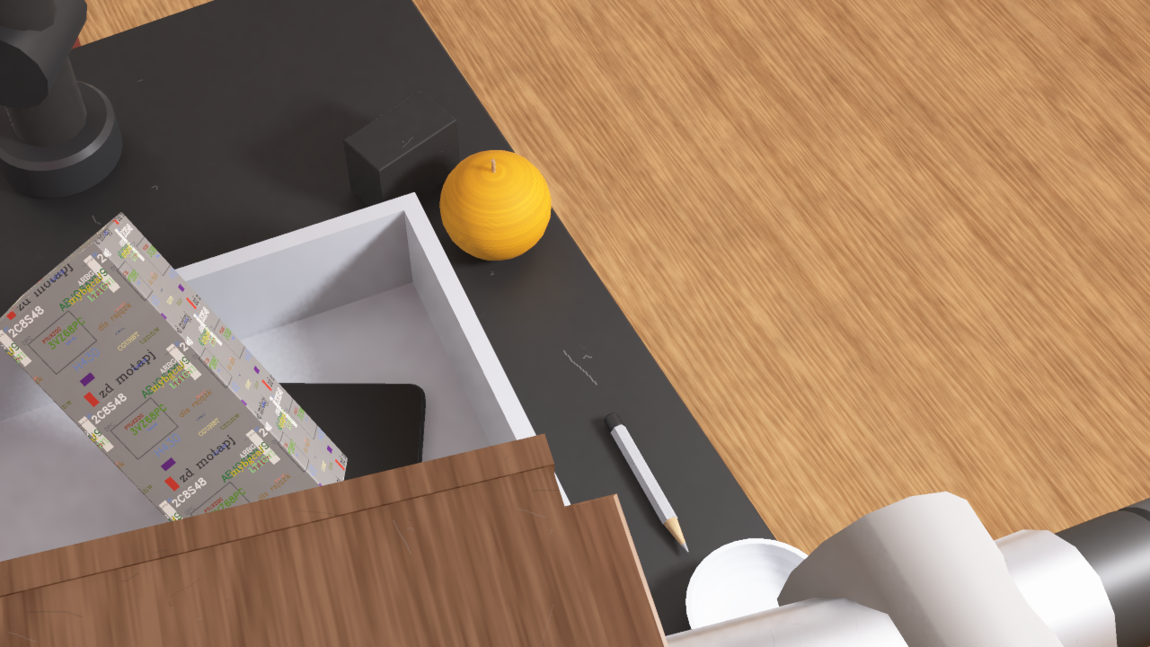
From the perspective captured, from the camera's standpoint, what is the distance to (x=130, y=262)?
910 mm

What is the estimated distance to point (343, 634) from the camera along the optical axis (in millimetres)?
310

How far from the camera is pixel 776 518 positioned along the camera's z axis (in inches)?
82.08

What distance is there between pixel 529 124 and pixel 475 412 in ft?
4.721

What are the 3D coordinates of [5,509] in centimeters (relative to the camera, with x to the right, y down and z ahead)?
(-33.3, 10.9, 102.2)

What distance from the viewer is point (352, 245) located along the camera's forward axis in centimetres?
106.9

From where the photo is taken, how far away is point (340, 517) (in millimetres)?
324

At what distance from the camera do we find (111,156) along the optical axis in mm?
1170

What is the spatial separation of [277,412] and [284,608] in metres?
0.644

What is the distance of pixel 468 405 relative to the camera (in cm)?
106.6

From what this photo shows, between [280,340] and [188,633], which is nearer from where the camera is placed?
[188,633]

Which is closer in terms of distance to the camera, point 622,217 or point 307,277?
point 307,277

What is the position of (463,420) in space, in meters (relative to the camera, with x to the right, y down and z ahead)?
(-0.068, 0.059, 1.059)

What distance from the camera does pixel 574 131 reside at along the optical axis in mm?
2453

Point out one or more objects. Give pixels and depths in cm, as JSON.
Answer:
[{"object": "pencil", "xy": [644, 476], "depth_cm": 102.9}]

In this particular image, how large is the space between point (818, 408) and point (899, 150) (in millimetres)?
455

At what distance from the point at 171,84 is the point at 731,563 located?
1.767ft

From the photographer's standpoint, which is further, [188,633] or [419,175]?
[419,175]
